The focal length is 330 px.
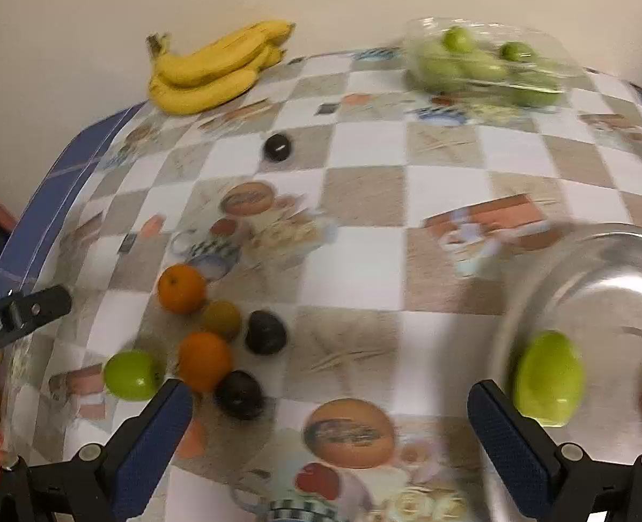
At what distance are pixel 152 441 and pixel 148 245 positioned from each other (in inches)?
9.70

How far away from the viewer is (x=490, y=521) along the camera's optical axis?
11.6 centimetres

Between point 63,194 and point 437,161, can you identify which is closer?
point 437,161

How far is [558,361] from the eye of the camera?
0.126 meters

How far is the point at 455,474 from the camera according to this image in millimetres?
136

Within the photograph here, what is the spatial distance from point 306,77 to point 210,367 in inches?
14.22

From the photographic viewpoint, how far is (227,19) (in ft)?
1.221

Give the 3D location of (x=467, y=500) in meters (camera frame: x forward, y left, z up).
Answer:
(0.126, -0.077, -0.124)

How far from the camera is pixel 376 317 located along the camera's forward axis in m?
0.195

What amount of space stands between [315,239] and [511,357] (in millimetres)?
151

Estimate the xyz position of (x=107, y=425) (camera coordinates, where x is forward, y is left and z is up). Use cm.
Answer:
(19.4, 17.0, -12.5)

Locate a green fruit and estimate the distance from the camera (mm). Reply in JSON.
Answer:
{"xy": [548, 377], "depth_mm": 123}

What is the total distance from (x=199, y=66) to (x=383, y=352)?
402 millimetres

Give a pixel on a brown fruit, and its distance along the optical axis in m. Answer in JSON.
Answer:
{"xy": [221, 318], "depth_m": 0.199}

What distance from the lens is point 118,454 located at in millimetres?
59

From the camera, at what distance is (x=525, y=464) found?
0.193 feet

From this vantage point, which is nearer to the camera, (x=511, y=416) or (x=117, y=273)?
(x=511, y=416)

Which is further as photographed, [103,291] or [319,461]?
[103,291]

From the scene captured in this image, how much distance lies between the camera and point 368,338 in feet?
0.621
